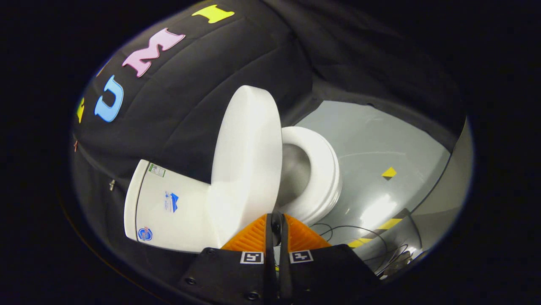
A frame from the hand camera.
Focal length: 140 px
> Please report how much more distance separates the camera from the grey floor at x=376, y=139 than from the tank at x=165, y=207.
25.3 centimeters
